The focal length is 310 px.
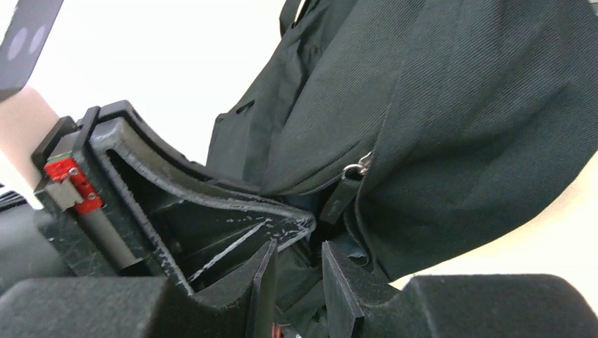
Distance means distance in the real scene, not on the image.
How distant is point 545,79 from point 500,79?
0.072 ft

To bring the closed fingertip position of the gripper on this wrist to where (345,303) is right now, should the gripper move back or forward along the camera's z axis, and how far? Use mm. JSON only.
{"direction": "back", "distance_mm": 73}

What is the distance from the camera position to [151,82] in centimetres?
54.6

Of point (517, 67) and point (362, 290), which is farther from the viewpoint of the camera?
point (517, 67)

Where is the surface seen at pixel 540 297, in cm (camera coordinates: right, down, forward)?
(2.5, 1.3, 3.2)

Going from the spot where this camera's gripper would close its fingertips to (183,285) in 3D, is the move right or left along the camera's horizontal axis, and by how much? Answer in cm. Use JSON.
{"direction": "left", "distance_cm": 5.3}

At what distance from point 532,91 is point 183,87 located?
1.887 ft

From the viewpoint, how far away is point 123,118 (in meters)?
0.12

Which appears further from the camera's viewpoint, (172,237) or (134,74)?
(134,74)

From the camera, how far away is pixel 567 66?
13.4 centimetres

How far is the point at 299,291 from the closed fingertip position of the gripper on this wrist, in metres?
0.10

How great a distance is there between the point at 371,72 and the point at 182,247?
0.13 meters

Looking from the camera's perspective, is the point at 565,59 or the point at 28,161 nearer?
the point at 28,161

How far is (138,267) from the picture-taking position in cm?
12.4

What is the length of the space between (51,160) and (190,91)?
0.54m

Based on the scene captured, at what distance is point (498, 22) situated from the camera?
12.7 cm

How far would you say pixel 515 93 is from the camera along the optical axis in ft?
0.43

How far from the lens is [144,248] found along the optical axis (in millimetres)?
120

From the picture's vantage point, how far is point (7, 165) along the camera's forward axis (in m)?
0.09

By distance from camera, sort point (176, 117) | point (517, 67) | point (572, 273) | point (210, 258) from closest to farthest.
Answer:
1. point (517, 67)
2. point (210, 258)
3. point (572, 273)
4. point (176, 117)

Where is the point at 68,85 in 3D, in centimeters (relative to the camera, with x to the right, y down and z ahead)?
(-36.7, -13.5, 46.9)

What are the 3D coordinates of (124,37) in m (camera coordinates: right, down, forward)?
(-0.301, -0.226, 0.506)

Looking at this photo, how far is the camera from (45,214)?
96 mm

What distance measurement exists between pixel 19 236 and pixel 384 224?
173 mm

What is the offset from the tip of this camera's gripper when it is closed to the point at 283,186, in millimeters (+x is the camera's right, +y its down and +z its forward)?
(-8, -29, 11)

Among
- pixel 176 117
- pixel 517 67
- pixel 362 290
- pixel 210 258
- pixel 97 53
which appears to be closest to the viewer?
pixel 362 290

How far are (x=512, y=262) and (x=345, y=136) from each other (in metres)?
0.21
